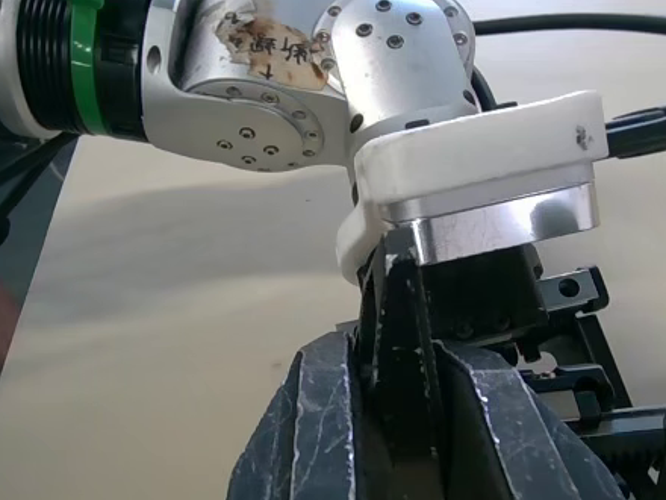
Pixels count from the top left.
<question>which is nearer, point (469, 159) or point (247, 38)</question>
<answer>point (469, 159)</answer>
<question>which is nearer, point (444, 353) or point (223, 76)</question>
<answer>point (444, 353)</answer>
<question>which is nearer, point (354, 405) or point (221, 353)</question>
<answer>point (354, 405)</answer>
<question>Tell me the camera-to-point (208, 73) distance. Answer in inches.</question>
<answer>7.9 in</answer>
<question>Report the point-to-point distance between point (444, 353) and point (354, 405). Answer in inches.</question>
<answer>0.9 in</answer>
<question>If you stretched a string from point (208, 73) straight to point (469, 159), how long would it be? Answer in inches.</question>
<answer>4.9 in</answer>
